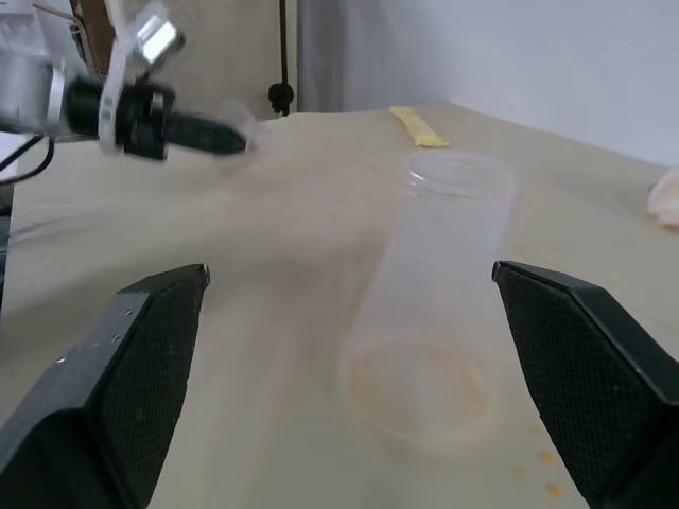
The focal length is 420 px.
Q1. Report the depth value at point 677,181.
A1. 436 millimetres.

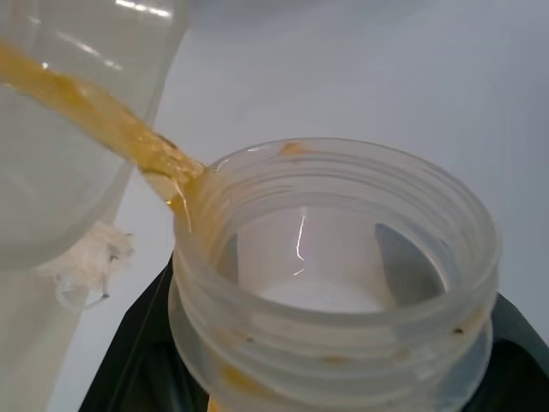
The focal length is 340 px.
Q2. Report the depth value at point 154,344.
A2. 61 millimetres.

